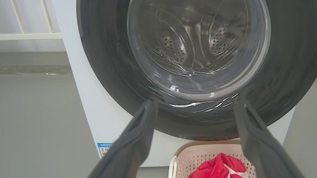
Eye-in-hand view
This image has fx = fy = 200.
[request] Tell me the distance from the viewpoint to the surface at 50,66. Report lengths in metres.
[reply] around 1.211 m
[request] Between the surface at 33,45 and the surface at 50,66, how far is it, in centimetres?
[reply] around 24.0 cm
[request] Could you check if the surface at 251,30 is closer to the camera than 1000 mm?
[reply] yes
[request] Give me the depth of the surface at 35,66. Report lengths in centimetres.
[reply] around 123.7 cm
